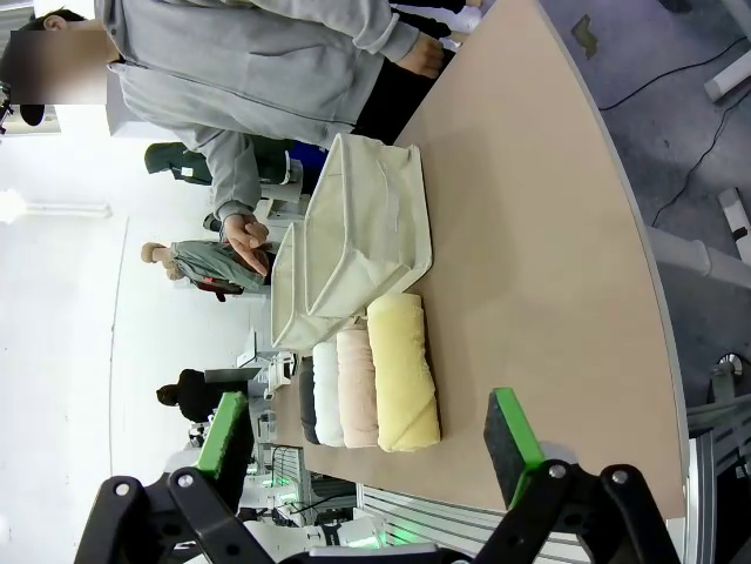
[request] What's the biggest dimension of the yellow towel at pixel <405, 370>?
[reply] 8.3 inches
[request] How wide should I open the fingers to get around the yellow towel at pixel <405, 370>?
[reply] 3.1 inches
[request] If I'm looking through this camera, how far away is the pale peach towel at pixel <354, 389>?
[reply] 27.4 inches
